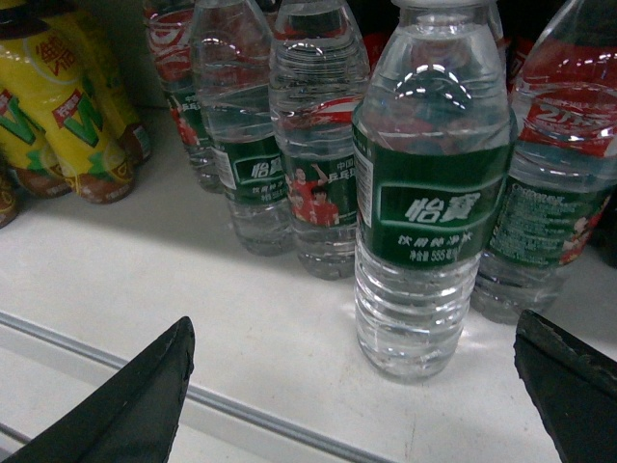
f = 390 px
Looking at this photo, is the point at column 93, row 48 farther from the camera than the point at column 569, row 217? Answer yes or no. -> yes
Check which of the point at column 34, row 204 and the point at column 442, row 17 is farther from the camera. -> the point at column 34, row 204
Range to the point at column 193, row 179? -> about 0.448 m
